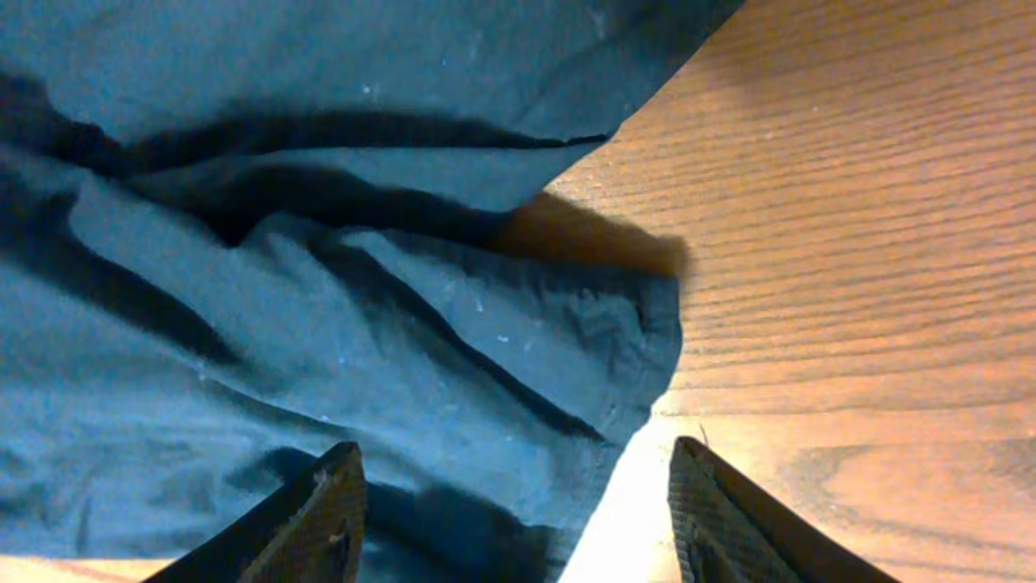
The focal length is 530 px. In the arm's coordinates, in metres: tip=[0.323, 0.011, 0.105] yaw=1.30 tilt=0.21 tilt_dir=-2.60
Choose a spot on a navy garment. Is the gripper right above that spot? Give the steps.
Navy garment: at (275, 154)
Spot straight below the gripper: (553, 321)
Gap right in the image ≈ -0.103 m
Gap up in the image ≈ 0.052 m
Image right, in the arm's axes = (cos(yaw), sin(yaw)) = (cos(1.30), sin(1.30)) = (0.267, 0.964)
Image up, in the arm's axes = (-sin(yaw), cos(yaw)) = (-0.964, 0.267)
Move = gap right * image right + gap up * image up = -0.103 * (0.267, 0.964) + 0.052 * (-0.964, 0.267) = (-0.078, -0.085) m
New position = tip + move = (0.323, 0.011) + (-0.078, -0.085) = (0.245, -0.074) m
Distance to move = sqrt((-0.078)^2 + (-0.085)^2) = 0.115 m
Lined up (within 0.02 m)? 0.115 >= 0.02, so no
